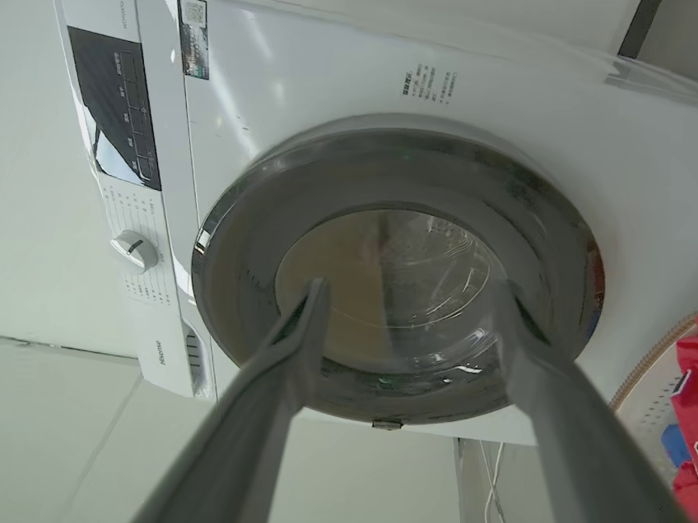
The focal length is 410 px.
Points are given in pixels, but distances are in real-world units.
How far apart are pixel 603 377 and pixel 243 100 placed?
0.618 meters

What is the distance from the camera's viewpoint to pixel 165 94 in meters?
0.423

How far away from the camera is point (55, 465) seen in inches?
53.54

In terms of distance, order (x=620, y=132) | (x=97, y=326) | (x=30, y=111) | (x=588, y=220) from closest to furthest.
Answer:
(x=620, y=132)
(x=588, y=220)
(x=30, y=111)
(x=97, y=326)

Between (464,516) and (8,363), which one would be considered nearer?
(464,516)

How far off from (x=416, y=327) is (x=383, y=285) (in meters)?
0.099

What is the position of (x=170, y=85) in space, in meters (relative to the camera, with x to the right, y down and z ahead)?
(-0.170, -0.170, 0.416)

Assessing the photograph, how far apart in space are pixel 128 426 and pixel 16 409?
1.304ft

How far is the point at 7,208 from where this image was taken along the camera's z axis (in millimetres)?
1339

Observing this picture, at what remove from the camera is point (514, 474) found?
3.669ft

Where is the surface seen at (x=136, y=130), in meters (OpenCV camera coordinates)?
(-0.220, -0.137, 0.455)

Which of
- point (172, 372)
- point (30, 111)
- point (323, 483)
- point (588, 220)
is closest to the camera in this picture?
point (588, 220)

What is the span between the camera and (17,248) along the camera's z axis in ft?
4.701

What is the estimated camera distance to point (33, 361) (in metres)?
1.670

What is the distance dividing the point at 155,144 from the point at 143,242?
140mm

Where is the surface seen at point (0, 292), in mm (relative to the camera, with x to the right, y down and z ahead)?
(-1227, 110, 1569)

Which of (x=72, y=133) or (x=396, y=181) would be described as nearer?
(x=396, y=181)

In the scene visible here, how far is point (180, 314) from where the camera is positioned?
2.005ft

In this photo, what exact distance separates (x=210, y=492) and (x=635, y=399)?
625mm

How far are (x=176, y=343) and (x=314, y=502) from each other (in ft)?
2.982

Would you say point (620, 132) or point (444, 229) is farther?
point (444, 229)

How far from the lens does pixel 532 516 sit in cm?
97.7

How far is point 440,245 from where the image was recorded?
1.740 ft
